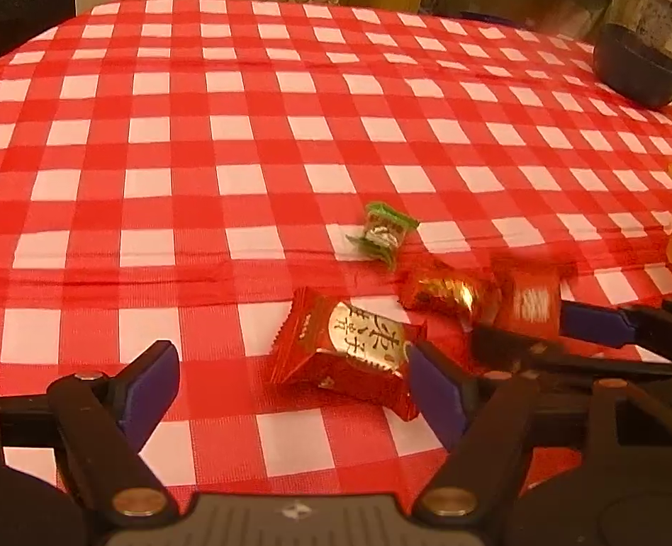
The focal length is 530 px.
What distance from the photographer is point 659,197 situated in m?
0.394

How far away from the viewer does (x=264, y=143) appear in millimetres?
333

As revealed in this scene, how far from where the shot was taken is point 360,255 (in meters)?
0.280

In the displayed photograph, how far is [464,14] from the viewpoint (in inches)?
50.15

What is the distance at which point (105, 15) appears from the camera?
430 mm

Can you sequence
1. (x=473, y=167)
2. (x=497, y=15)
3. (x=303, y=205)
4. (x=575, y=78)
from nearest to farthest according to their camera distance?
1. (x=303, y=205)
2. (x=473, y=167)
3. (x=575, y=78)
4. (x=497, y=15)

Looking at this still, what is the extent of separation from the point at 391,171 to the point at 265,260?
0.121 metres

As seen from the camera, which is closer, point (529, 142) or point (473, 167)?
point (473, 167)

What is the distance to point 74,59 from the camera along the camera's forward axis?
0.357 metres

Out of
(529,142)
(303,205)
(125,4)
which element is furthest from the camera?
(125,4)

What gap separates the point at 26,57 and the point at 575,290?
0.444 meters

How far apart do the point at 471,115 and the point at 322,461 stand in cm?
31.0

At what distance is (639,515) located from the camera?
5.5 centimetres

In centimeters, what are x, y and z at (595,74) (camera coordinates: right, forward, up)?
(32.0, 55.5, 23.1)

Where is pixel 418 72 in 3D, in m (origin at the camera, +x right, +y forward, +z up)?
(0.074, 0.435, 0.173)

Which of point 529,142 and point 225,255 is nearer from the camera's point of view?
point 225,255

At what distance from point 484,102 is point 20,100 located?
37.3 centimetres

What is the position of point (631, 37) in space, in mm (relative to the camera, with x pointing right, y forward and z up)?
(339, 485, 253)

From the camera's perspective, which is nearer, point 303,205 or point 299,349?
point 299,349

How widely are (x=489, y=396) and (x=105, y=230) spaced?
220 mm

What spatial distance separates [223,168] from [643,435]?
275mm

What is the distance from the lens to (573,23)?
118.9 centimetres

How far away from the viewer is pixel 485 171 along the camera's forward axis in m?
0.363
